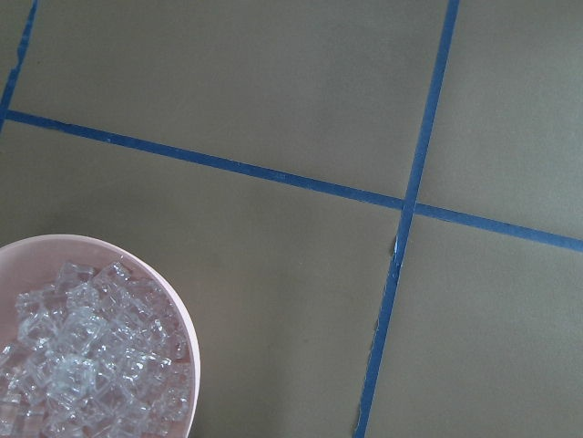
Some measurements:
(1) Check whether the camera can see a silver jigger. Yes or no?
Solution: no
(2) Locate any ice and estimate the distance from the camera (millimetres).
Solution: (x=74, y=366), 329 mm
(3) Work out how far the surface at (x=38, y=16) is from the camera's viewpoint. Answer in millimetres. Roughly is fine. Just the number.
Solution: 421
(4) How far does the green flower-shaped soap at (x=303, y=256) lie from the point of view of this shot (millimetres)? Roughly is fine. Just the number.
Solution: not visible
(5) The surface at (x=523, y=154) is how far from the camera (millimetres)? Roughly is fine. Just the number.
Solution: 386
